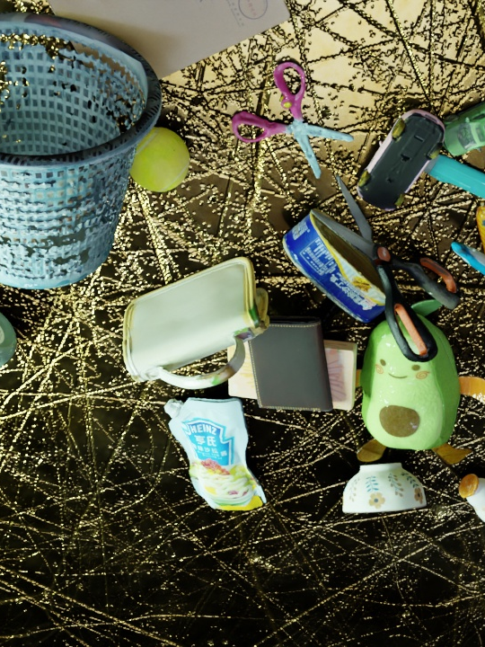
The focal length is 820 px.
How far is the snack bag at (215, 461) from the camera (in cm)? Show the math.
Opposite edges: (201, 398), (229, 510)
True size ≈ 15.2 cm
Size in pixels = √((229 − 201)² + (510 − 398)²) = 115 px
Distance = focal length × true size ÷ size in pixels = 820 × 15.2 ÷ 115 = 108.4 cm
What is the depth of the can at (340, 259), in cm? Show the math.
Opposite edges: (287, 231), (383, 312)
True size ≈ 14.2 cm
Size in pixels = √((383 − 287)² + (312 − 231)²) = 126 px
Distance = focal length × true size ÷ size in pixels = 820 × 14.2 ÷ 126 = 92.4 cm
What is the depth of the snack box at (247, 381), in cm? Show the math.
Opposite edges: (227, 381), (355, 396)
True size ≈ 15.7 cm
Size in pixels = √((355 − 227)² + (396 − 381)²) = 129 px
Distance = focal length × true size ÷ size in pixels = 820 × 15.7 ÷ 129 = 99.8 cm
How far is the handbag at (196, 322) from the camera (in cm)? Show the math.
Opposite edges: (123, 322), (269, 322)
True size ≈ 16.1 cm
Size in pixels = 269 − 123 = 146 px
Distance = focal length × true size ÷ size in pixels = 820 × 16.1 ÷ 146 = 90.4 cm
